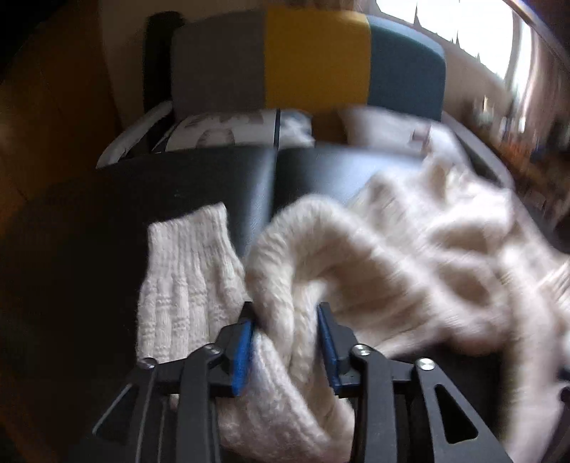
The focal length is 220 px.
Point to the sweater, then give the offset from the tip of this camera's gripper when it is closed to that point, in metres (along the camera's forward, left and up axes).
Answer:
[427, 242], offset (0.041, -0.133, 0.038)

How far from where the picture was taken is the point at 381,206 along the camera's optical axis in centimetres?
19.6

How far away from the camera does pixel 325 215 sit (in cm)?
12.8

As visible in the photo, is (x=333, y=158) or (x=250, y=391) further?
(x=333, y=158)

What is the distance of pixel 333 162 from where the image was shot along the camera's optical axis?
27.1cm

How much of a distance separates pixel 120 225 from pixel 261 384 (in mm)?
246

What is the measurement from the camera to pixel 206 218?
0.186 metres

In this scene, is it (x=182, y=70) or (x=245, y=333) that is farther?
(x=182, y=70)

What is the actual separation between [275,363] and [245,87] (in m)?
0.807

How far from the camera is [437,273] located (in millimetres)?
154

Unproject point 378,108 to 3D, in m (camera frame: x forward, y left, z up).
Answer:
(0.605, -0.330, 0.481)

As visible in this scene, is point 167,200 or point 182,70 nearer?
point 167,200

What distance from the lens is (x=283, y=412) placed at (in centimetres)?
7.2

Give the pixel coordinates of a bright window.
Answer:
[463, 25]

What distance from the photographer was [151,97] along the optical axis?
608 millimetres

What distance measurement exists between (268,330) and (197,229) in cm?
11.8

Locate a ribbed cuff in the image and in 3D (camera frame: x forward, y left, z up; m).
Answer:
[185,278], at (0.153, 0.074, -0.024)

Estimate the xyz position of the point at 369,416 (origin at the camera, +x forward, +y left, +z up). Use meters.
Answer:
(0.045, -0.025, -0.049)

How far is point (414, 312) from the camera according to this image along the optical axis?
0.422 feet

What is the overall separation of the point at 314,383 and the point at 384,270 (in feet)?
0.261
